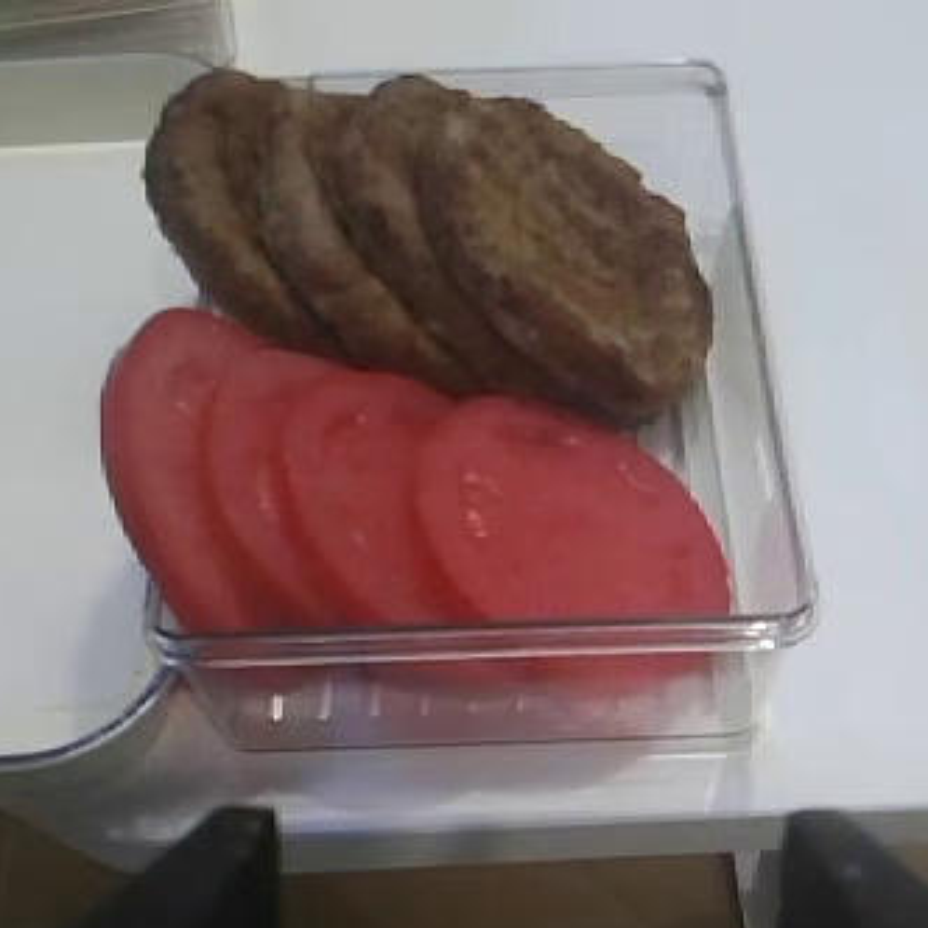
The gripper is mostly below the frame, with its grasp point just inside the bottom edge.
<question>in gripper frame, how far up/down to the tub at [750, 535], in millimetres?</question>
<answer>Down: 34 millimetres.</answer>
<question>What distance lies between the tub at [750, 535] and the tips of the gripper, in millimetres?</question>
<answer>Approx. 224 millimetres.</answer>
